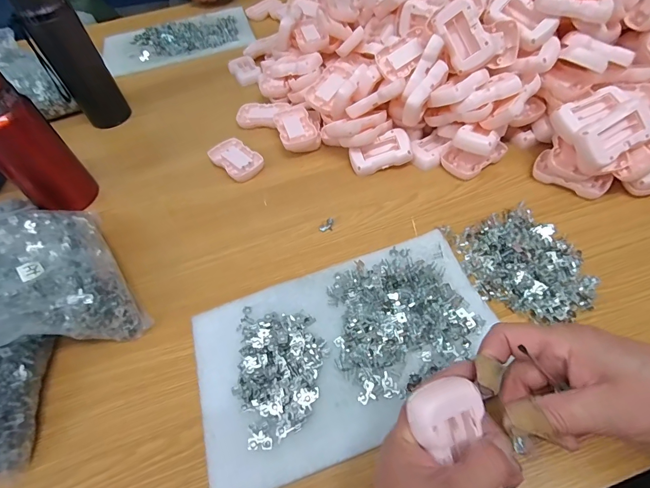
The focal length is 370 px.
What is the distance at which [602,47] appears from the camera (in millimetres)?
476

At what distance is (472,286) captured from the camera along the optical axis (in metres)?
0.402

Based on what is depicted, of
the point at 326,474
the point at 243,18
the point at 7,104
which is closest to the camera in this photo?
the point at 326,474

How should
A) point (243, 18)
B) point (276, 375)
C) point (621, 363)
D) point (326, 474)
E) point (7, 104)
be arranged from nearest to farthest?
point (621, 363), point (326, 474), point (276, 375), point (7, 104), point (243, 18)

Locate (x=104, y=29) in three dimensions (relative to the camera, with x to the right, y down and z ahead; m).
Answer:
(-0.578, -0.562, 0.956)

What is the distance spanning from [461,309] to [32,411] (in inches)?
17.35

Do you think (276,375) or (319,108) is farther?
(319,108)

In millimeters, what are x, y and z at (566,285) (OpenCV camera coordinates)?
(261, 44, 394)

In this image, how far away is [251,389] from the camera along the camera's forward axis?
351 mm

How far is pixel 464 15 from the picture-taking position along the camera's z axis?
47.2cm

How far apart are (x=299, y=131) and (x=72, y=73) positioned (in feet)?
1.330

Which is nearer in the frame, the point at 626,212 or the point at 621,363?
the point at 621,363

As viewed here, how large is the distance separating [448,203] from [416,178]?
0.194 feet

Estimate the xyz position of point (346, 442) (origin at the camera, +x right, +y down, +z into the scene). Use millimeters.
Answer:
(19, 175, 323)

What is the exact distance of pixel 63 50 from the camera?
1.920ft

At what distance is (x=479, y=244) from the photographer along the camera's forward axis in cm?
43.7

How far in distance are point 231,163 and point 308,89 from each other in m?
0.169

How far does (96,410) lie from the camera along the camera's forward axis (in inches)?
14.26

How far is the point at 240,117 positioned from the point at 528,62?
0.450 meters

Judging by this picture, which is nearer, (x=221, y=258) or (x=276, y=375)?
(x=276, y=375)

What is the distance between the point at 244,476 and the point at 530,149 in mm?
552

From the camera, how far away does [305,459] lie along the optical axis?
1.041ft

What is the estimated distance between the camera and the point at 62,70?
60.7cm
